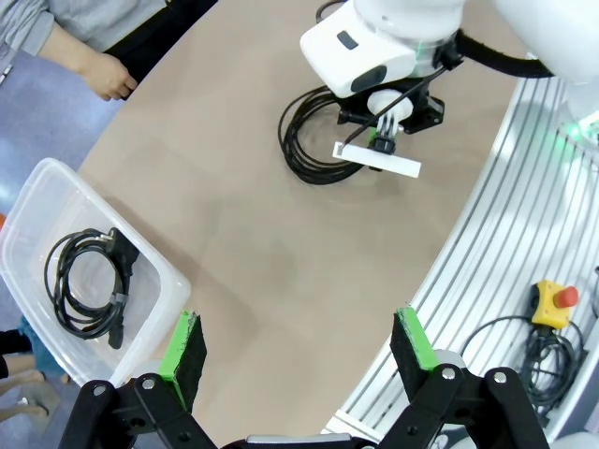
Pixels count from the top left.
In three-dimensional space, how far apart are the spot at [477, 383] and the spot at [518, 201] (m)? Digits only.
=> 0.638
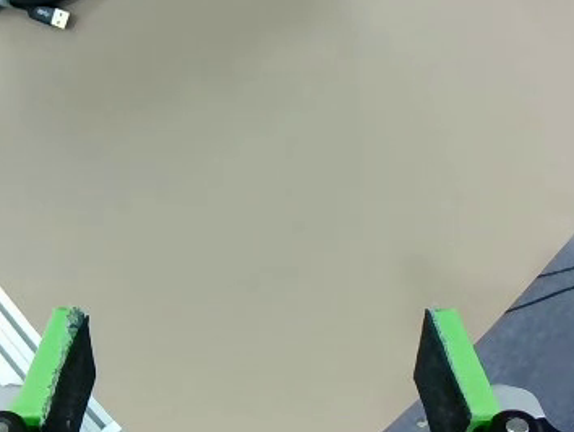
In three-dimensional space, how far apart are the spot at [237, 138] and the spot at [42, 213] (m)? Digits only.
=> 0.147
